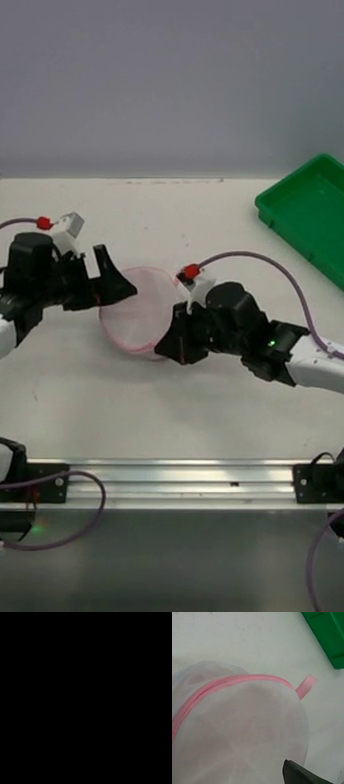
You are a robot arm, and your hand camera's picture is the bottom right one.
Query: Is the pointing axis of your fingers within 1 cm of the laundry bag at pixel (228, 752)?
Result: No
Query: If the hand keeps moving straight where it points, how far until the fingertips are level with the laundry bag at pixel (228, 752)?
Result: About 2.4 cm
